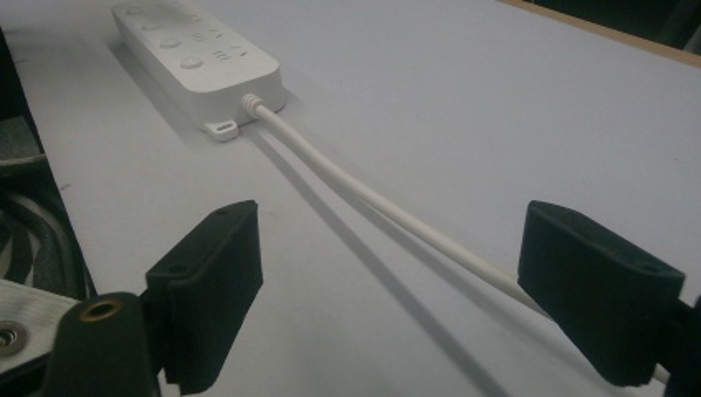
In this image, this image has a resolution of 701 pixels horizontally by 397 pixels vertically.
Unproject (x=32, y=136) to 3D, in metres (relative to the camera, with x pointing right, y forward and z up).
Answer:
(-0.224, 0.251, 0.043)

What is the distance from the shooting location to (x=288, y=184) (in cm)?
21.3

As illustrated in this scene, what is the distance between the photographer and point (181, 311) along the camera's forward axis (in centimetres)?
6.4

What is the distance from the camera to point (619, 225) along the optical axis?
0.658 feet

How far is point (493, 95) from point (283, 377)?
0.268 meters

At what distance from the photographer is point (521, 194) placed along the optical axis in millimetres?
215

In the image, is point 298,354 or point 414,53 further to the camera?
point 414,53

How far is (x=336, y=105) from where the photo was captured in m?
0.277

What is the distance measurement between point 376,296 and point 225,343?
0.317ft

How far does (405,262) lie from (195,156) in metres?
0.148

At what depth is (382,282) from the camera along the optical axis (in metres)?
0.169

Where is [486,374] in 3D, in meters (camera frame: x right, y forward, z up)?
(0.054, 0.141, -0.070)

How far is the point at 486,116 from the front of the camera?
0.275 m

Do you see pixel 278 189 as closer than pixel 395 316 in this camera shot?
No

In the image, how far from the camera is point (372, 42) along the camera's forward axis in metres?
0.366

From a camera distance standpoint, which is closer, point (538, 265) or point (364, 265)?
point (538, 265)

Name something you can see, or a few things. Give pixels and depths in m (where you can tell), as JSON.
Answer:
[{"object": "cable", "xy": [348, 186]}, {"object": "strip", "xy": [199, 50], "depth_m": 0.266}]

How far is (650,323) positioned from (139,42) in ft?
1.127
